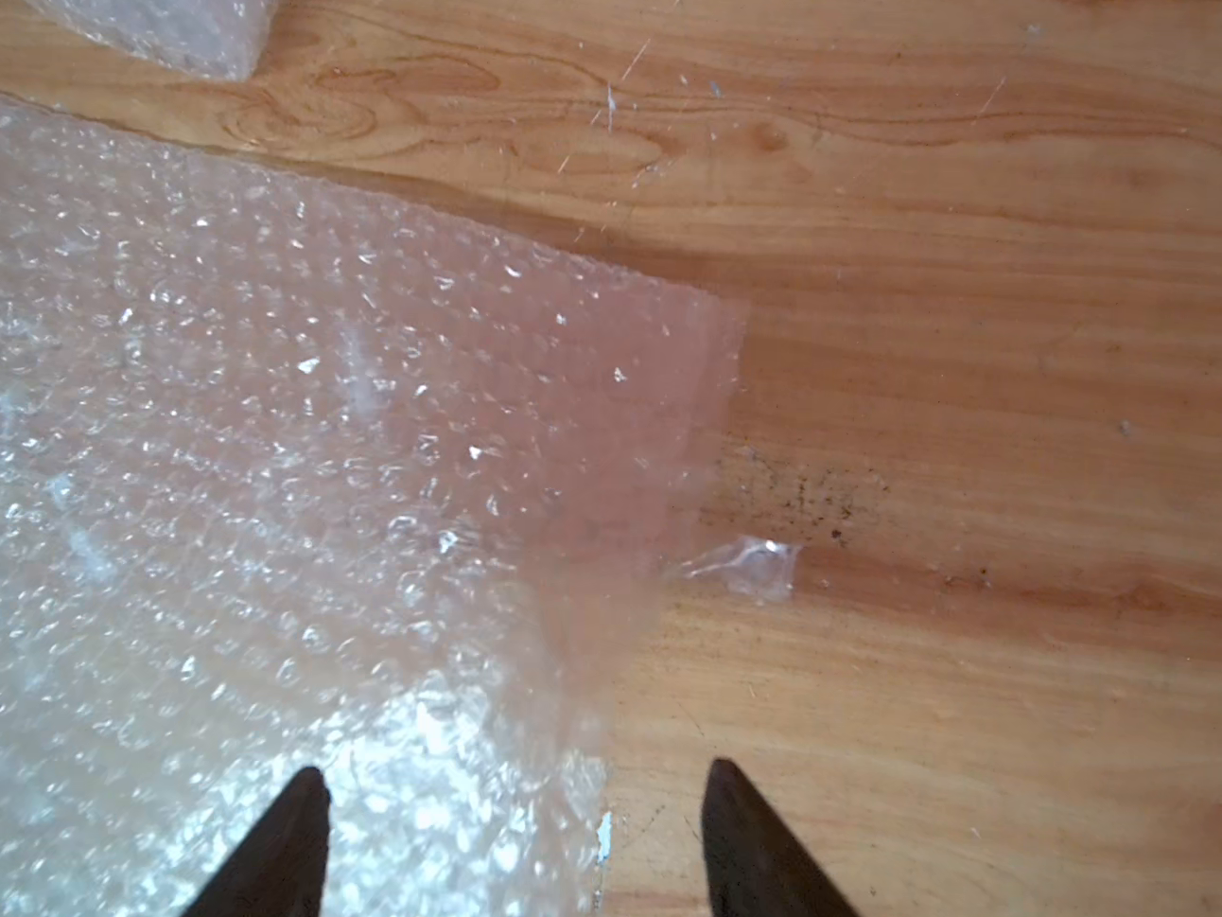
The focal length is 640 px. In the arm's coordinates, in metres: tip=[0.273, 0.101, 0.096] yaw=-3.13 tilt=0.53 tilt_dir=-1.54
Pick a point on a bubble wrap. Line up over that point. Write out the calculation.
Bubble wrap: pixel (157, 476)
Spot straight below the gripper: (527, 656)
Error right in the picture ≈ -0.104 m
Error up in the picture ≈ 0.046 m
Picture right, in the arm's axes = (cos(yaw), sin(yaw)) = (cos(-3.13), sin(-3.13)) = (-1.000, -0.012)
Picture up, in the arm's axes = (-sin(yaw), cos(yaw)) = (0.012, -1.000)
Move = error right × picture right + error up × picture up = -0.104 × (-1.000, -0.012) + 0.046 × (0.012, -1.000) = (0.105, -0.045) m
New position = tip + move = (0.273, 0.101) + (0.105, -0.045) = (0.378, 0.056) m
Length of the move = √(0.105² + (-0.045)²) = 0.114 m
Lined up before the move (within 0.02 m)? 0.114 ≥ 0.02, so no
